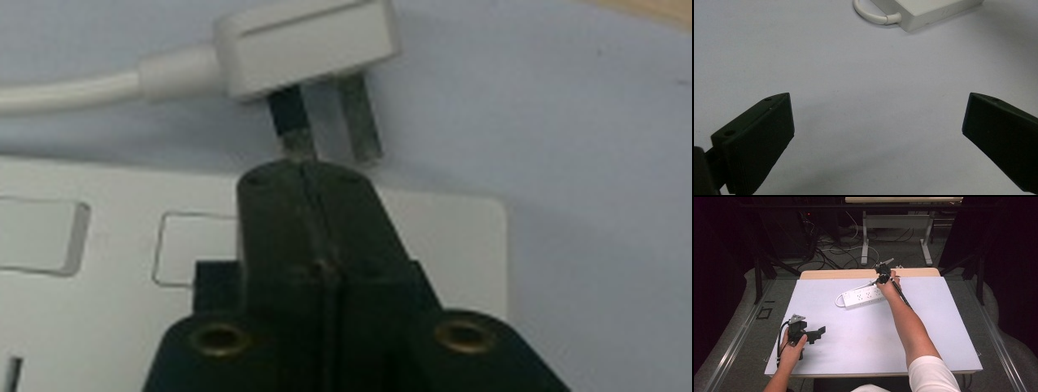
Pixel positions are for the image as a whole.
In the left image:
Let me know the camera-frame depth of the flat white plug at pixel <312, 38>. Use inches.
5.5 inches.
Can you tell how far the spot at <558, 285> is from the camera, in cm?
15.8 centimeters.
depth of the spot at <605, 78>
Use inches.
6.9 inches.
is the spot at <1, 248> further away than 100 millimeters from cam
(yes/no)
Yes.
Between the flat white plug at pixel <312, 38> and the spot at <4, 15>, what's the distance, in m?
0.091 meters.
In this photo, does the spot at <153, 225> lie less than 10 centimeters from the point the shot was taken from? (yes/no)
No.
